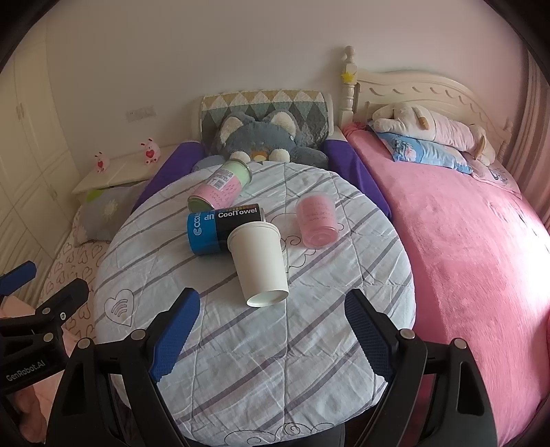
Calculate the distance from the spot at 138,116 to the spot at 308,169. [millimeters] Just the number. 1341
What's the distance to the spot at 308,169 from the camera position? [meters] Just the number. 0.483
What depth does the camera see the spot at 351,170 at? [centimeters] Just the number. 75.1
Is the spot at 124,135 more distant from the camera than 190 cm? No
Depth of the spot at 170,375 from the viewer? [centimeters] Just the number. 19.7
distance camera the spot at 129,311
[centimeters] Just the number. 25.1
